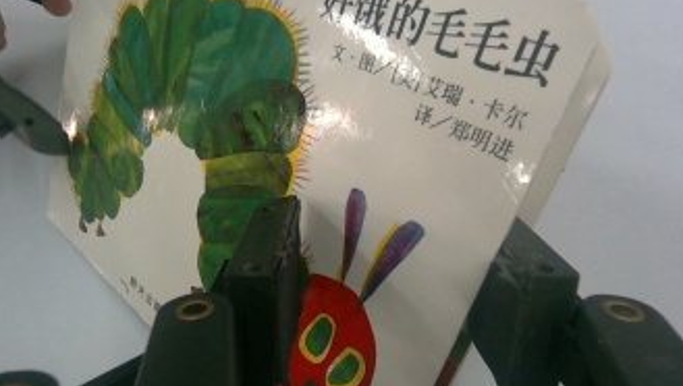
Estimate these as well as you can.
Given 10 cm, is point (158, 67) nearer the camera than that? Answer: no
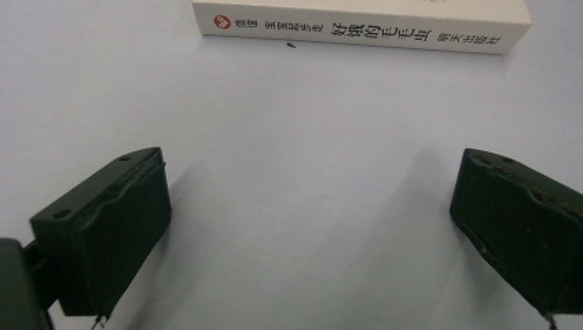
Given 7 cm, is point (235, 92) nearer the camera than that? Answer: no
